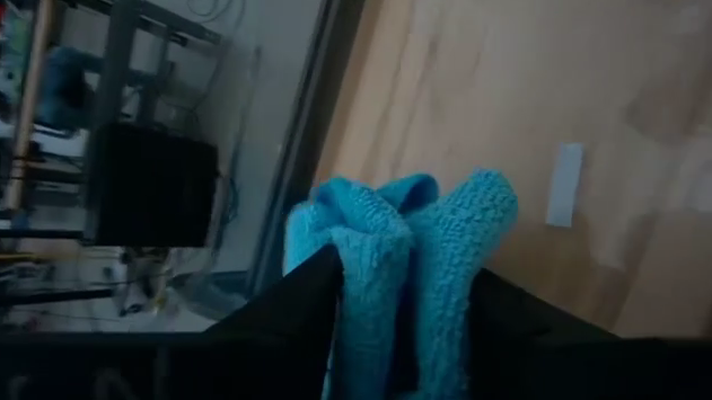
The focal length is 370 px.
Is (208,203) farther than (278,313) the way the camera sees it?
Yes

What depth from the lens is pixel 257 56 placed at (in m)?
1.908

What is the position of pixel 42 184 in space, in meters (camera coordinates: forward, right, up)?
(1.987, -1.715, 0.086)

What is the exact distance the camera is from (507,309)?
0.223 ft

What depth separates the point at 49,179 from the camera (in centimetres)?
200.8

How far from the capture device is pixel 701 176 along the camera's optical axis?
0.115 m

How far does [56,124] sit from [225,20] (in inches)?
44.08

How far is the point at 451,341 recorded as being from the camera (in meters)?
0.079

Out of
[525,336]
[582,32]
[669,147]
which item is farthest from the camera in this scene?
[582,32]

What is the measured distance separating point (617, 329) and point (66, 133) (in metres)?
2.700

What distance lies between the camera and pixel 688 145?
4.63 inches

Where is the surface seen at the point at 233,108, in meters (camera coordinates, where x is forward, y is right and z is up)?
(2.068, -0.694, 0.516)

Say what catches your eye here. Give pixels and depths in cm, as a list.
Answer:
- bunched blue towel (406, 268): 8.3 cm

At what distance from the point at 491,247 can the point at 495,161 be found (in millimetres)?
88

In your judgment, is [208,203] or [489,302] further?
[208,203]

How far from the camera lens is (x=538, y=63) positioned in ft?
0.503

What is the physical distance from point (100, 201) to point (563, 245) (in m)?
1.862

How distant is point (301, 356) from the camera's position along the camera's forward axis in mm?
66
